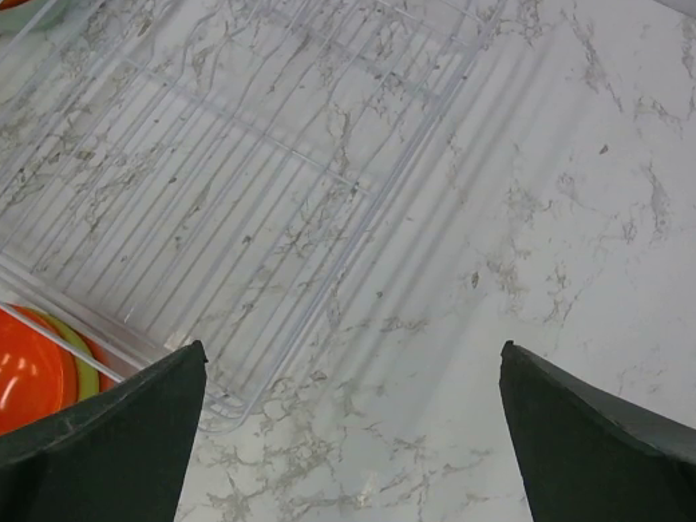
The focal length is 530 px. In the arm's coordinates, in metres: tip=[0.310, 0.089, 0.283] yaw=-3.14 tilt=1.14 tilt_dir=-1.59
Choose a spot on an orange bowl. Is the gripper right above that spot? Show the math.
Orange bowl: pixel (2, 378)
Going straight down, the gripper lands at: (341, 407)
Error right in the picture ≈ -0.218 m
Error up in the picture ≈ 0.015 m
Picture right, in the arm's axes = (cos(yaw), sin(yaw)) = (cos(-3.14), sin(-3.14)) = (-1.000, -0.002)
Picture up, in the arm's axes = (-sin(yaw), cos(yaw)) = (0.002, -1.000)
Move = error right × picture right + error up × picture up = -0.218 × (-1.000, -0.002) + 0.015 × (0.002, -1.000) = (0.218, -0.015) m
New position = tip + move = (0.310, 0.089) + (0.218, -0.015) = (0.528, 0.074) m
Distance to move = √(0.218² + (-0.015)²) = 0.219 m
Lined up (within 0.02 m)? 0.219 ≥ 0.02, so no
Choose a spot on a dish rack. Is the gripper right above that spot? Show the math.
Dish rack: pixel (165, 167)
Going straight down, the gripper lands at: (341, 407)
Error right in the picture ≈ -0.153 m
Error up in the picture ≈ 0.201 m
Picture right, in the arm's axes = (cos(yaw), sin(yaw)) = (cos(-3.14), sin(-3.14)) = (-1.000, -0.002)
Picture up, in the arm's axes = (-sin(yaw), cos(yaw)) = (0.002, -1.000)
Move = error right × picture right + error up × picture up = -0.153 × (-1.000, -0.002) + 0.201 × (0.002, -1.000) = (0.153, -0.201) m
New position = tip + move = (0.310, 0.089) + (0.153, -0.201) = (0.463, -0.112) m
Distance to move = √(0.153² + (-0.201)²) = 0.253 m
Lined up (within 0.02 m)? 0.253 ≥ 0.02, so no
